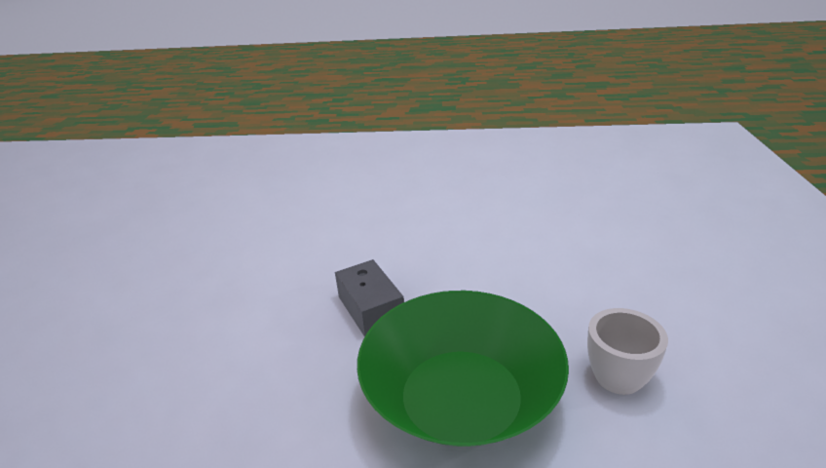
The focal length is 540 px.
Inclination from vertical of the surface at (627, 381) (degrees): 13
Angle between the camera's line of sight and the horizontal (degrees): 32
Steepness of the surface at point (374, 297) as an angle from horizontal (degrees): 0
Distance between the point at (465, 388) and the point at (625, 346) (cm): 11.9
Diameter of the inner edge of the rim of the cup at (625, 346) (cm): 4.0
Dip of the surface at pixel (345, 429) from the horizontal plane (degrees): 0
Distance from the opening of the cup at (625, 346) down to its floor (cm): 4.0
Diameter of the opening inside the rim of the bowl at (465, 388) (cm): 13.3
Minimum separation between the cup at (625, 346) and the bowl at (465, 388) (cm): 1.9
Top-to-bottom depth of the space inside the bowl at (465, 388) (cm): 3.7
